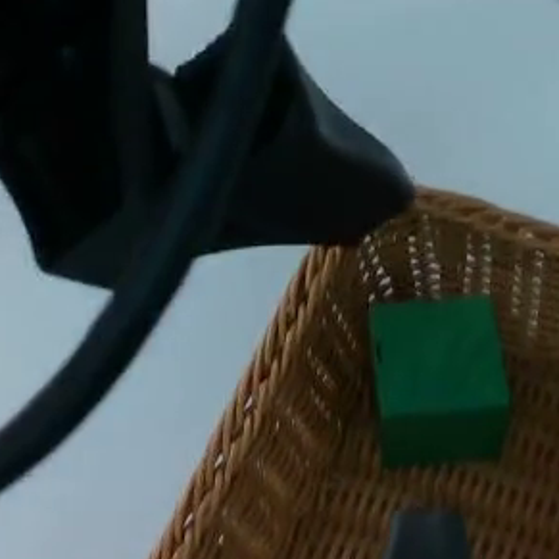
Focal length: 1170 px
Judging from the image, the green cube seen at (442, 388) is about 6.7 cm long.
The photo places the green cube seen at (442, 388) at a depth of 43.6 cm.
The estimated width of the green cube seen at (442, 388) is 4.8 cm.
